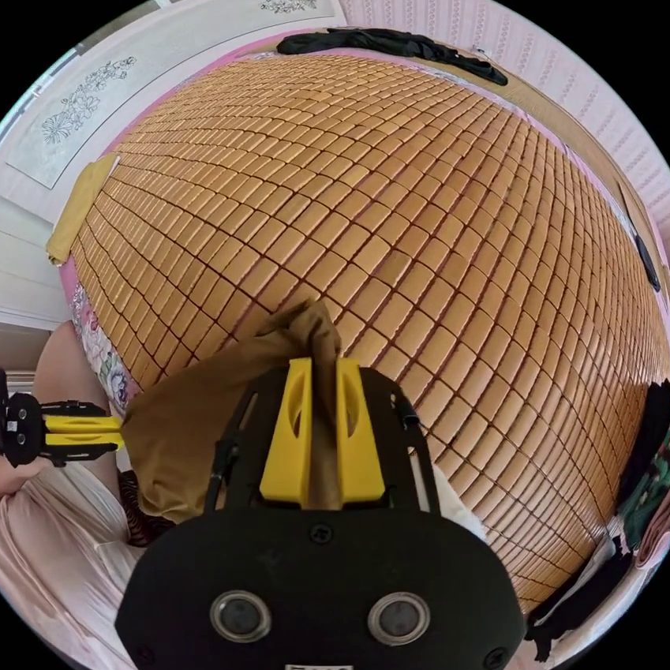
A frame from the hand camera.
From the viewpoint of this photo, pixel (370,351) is 219 millimeters away.
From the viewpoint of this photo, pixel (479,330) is 215 millimeters away.
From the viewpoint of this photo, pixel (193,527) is 35 millimeters away.
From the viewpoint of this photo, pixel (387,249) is 237 millimeters away.
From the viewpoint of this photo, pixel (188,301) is 239 millimeters away.
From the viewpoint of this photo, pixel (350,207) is 248 millimeters away.
